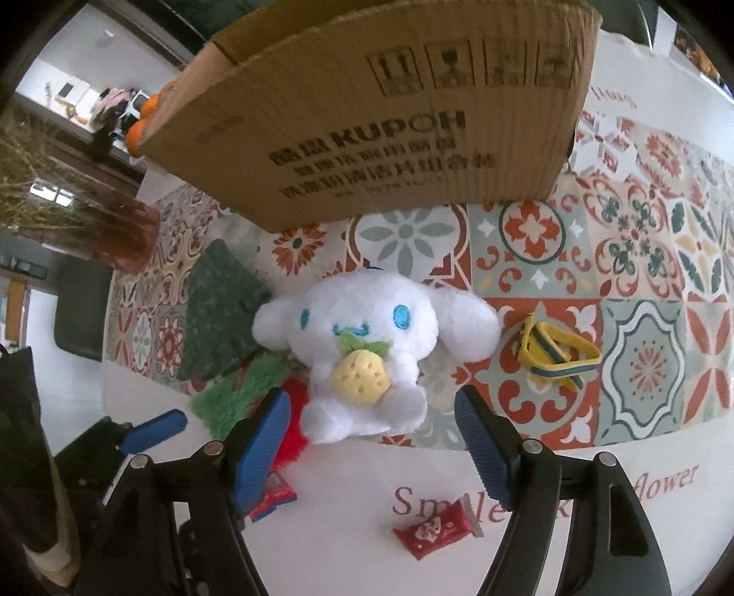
**Is it the case that pixel x=559, y=225 lies farther from the camera than the cardboard box at x=390, y=114? Reply YES or NO.**
YES

**Is it the case that the table at x=320, y=527 lies farther from the camera than the white plush dog at x=367, y=339? Reply YES or NO.**
YES

**Is it the case that pixel x=373, y=167 lies farther from the camera than pixel x=229, y=459? Reply YES or NO.**
YES

**Is it the case that pixel x=137, y=313 lies farther from the camera than pixel x=304, y=335? Reply YES or NO.**
YES

